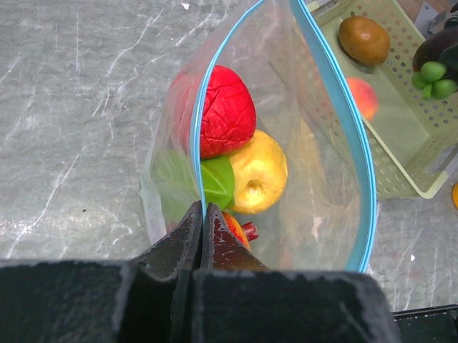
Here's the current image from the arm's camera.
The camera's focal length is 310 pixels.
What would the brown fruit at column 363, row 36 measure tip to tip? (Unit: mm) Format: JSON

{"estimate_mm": 85}

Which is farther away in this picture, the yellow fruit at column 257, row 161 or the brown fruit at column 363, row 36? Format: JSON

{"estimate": "brown fruit"}

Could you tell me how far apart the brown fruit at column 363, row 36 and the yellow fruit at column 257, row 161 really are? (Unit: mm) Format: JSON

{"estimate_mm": 359}

